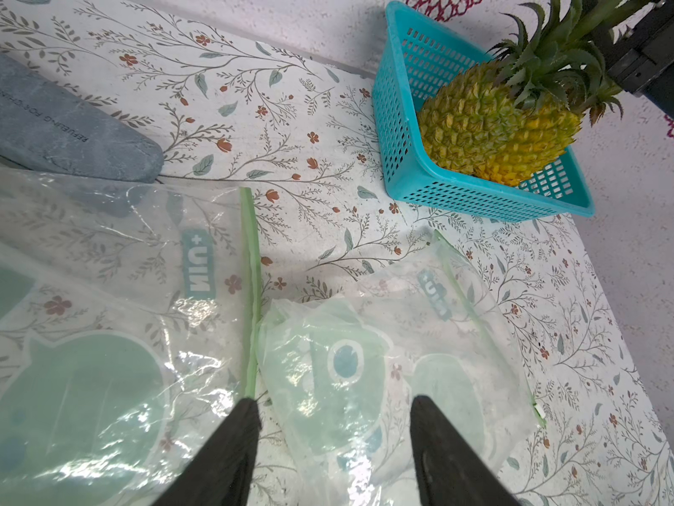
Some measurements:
I need to move sideways to line up with the pebbly grey case at <44, 122>, and the move is 23cm left.
To grasp the flatter zip-top bag at <87, 351>, the jaws have to slide left.
For the arm to point straight at the pebbly grey case at <44, 122>, its up/down shift in the gripper's own frame is 7cm up.
Measured from the camera, the pebbly grey case at <44, 122> is 22cm away.
